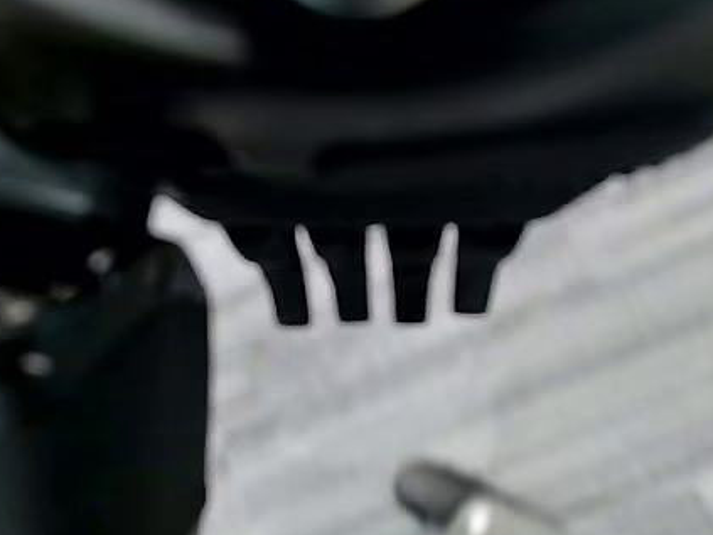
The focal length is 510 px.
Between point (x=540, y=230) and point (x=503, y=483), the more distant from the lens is point (x=540, y=230).
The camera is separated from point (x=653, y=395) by 536 mm.
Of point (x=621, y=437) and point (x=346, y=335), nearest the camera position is point (x=621, y=437).
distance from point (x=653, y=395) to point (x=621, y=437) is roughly 61 mm
